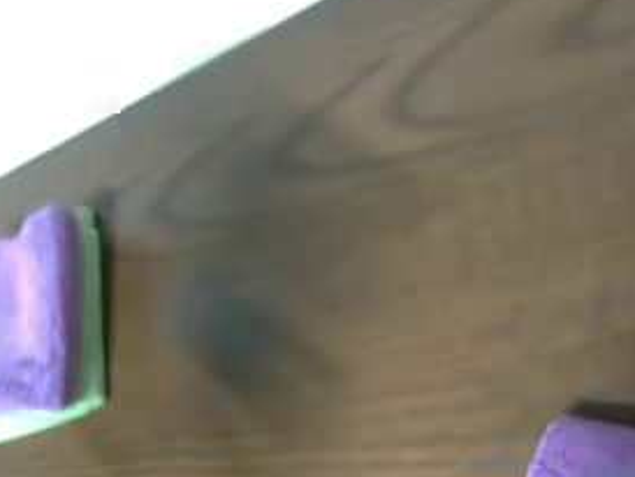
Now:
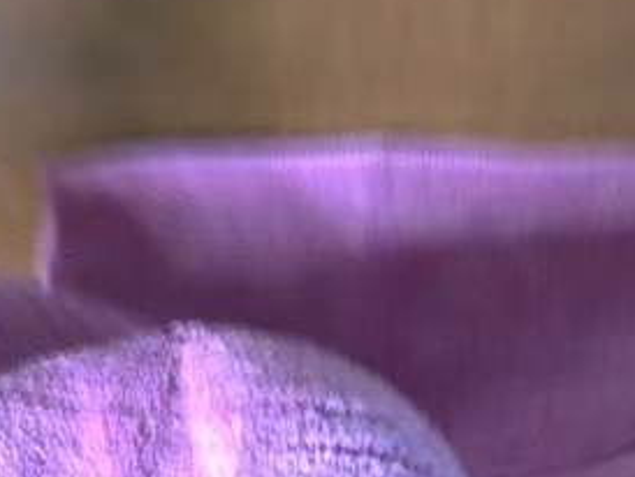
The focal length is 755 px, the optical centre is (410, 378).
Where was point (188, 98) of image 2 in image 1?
[384, 303]
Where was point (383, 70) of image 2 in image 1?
[520, 242]
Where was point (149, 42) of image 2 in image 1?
[349, 273]
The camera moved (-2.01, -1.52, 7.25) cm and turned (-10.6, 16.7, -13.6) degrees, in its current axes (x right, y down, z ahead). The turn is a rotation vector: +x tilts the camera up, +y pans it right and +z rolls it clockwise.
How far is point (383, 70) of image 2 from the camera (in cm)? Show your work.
Same point in image 1: (520, 242)
Lens distortion: small
With the camera's turn undone = (520, 242) rotated by (10.6, -16.7, 13.6) degrees = (347, 98)
Disparity in x = 347 - 383 = -36 px
Pixels from centre = 347 - 410 = -63 px
Depth = (focal length * move right - pixels from centre * move ahead) / disparity = (755 * (-2.01) - (-63) * 7.25) / (-36) = (-1517.55 - (-456.75)) / (-36) = -1060.8 / (-36) = 29.5 cm
